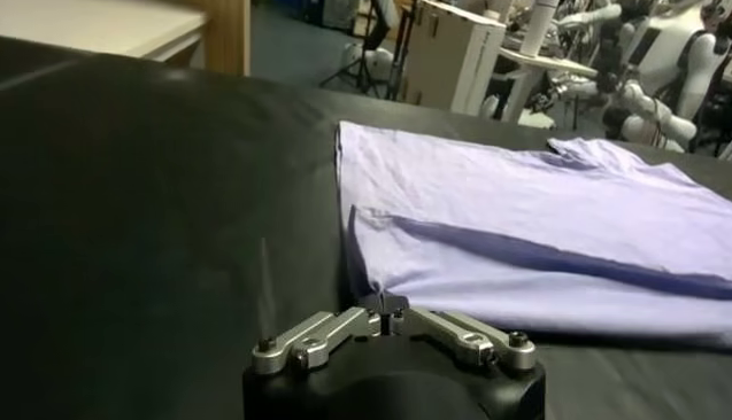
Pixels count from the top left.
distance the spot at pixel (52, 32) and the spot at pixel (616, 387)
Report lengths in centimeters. Around 84.5 centimeters.
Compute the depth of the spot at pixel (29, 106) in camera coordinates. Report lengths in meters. Close to 0.371 meters.
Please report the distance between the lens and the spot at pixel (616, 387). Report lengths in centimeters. About 22.2 centimeters.
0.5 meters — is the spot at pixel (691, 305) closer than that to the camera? Yes
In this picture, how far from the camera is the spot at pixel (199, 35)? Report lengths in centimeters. Around 96.9 centimeters.
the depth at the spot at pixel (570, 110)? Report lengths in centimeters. Maybe 389.4 centimeters.
